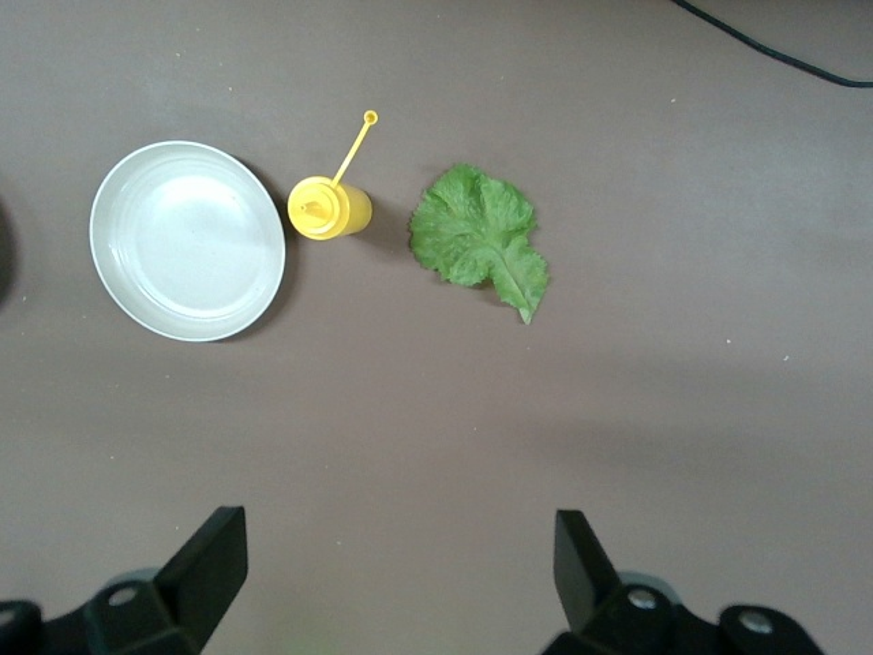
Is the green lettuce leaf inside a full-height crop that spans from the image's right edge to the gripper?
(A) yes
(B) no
(A) yes
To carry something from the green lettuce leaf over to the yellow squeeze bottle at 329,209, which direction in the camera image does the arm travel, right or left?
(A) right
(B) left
(B) left
